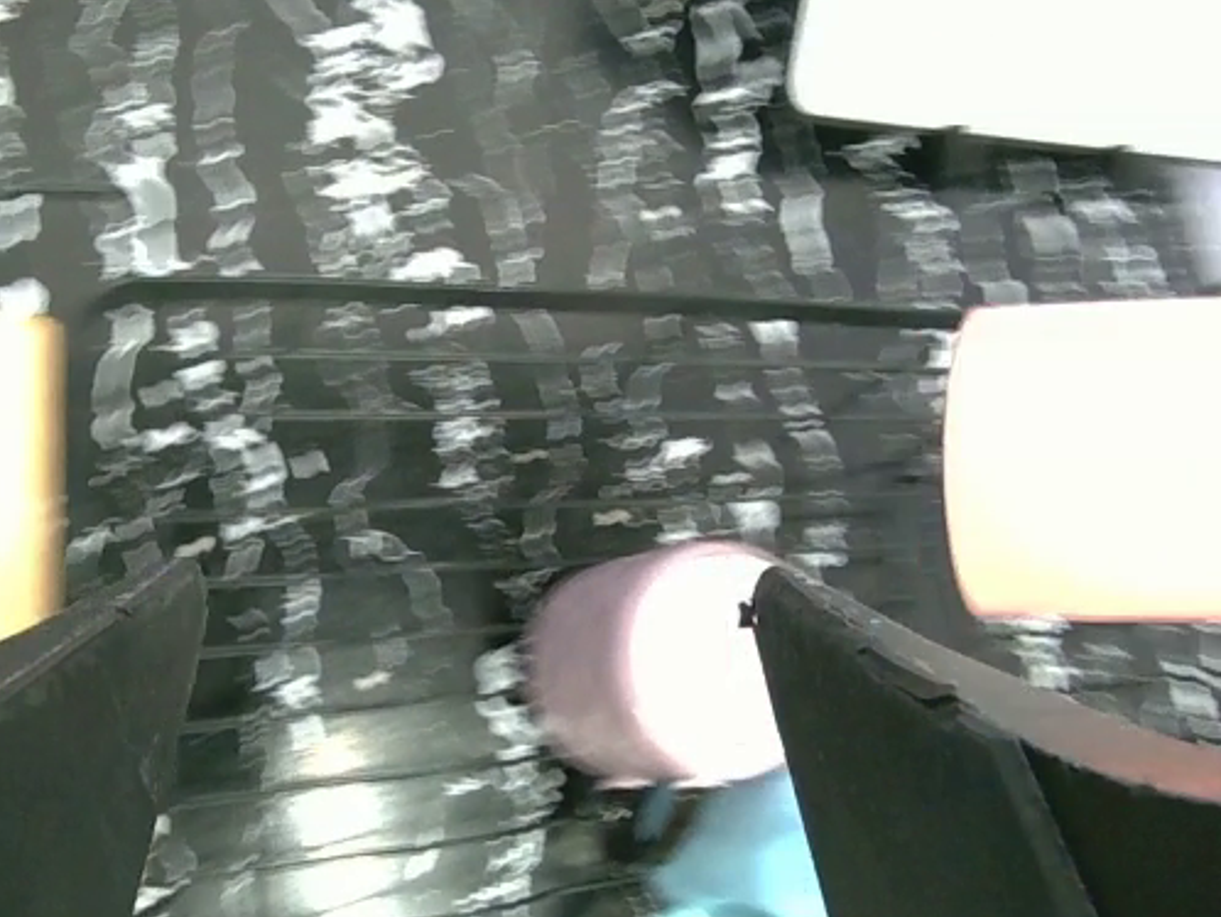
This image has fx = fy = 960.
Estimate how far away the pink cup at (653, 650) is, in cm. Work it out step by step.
True size ≈ 7.9 cm
Endpoints: (650, 551), (658, 782)
Size in pixels = √((658 − 650)² + (782 − 551)²) = 231 px
Distance from the camera = focal length × true size ÷ size in pixels = 960 × 7.9 ÷ 231 = 32.8 cm
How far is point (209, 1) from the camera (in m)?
0.458
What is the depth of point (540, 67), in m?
0.515
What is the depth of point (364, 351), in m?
0.434
